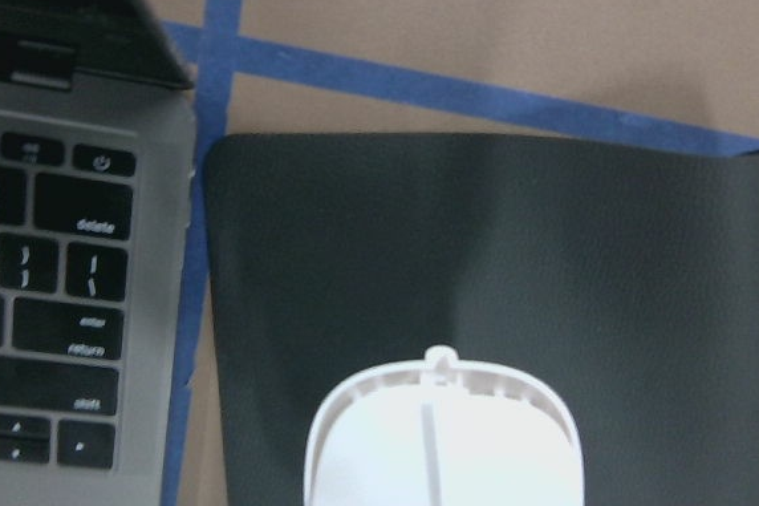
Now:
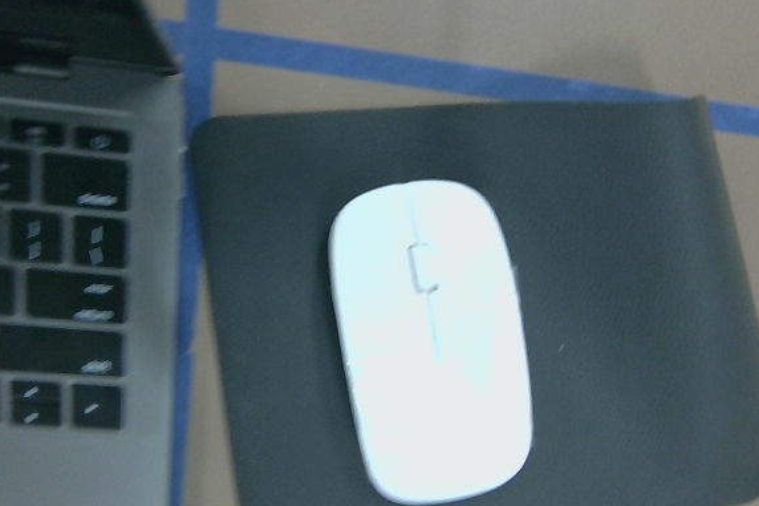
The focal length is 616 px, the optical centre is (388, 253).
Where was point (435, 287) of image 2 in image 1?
moved
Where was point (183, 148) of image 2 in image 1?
moved
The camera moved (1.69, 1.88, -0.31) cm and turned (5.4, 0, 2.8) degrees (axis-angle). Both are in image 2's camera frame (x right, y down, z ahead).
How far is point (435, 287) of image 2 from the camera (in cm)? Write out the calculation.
In image 1: it moved, so can't triangulate
Estimated depth: about 19.8 cm
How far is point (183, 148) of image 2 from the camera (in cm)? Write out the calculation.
In image 1: it moved, so can't triangulate
Estimated depth: about 18.9 cm
